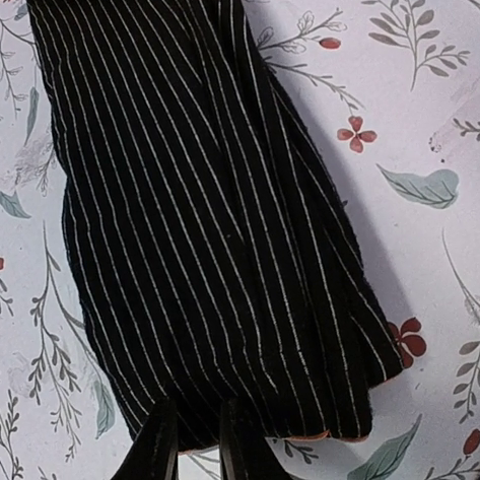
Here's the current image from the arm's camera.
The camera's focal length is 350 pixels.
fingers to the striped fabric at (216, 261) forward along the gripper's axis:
1.4 in
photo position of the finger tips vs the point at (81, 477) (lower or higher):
higher
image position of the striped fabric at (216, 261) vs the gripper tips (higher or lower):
higher
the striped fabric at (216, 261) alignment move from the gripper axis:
right by 0.2 in and up by 1.3 in
